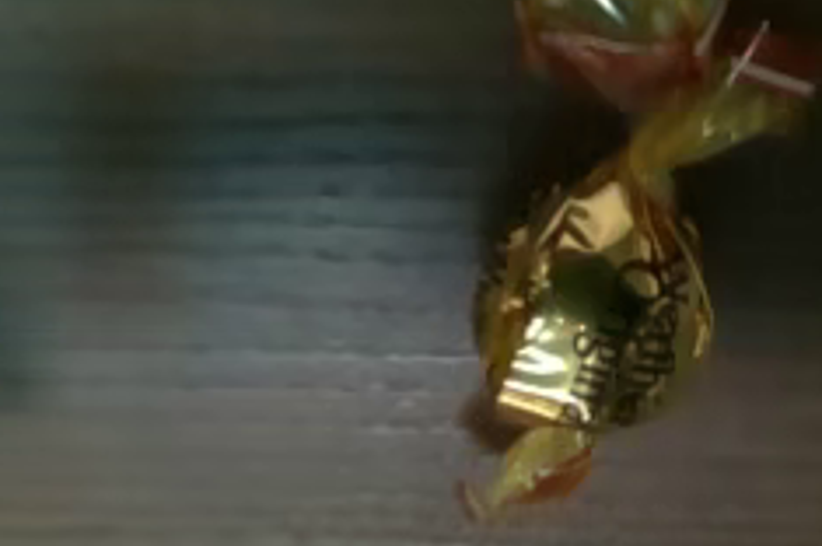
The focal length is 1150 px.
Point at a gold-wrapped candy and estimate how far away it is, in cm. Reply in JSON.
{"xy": [596, 295], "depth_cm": 10.1}
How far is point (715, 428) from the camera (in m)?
0.126
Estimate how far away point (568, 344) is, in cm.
10.3
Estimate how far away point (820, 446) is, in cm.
12.8
